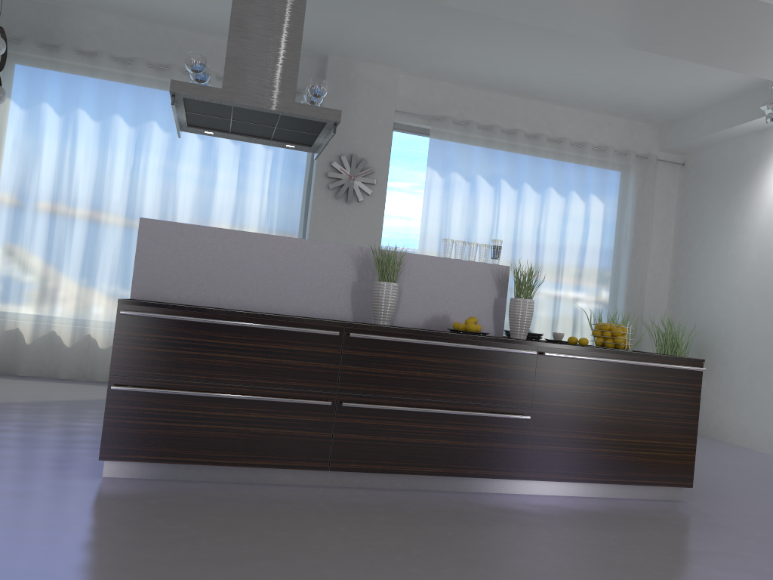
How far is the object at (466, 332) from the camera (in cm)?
388.7
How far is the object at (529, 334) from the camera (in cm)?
445.8
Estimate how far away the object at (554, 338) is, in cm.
453.4
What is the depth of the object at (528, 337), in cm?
445.7
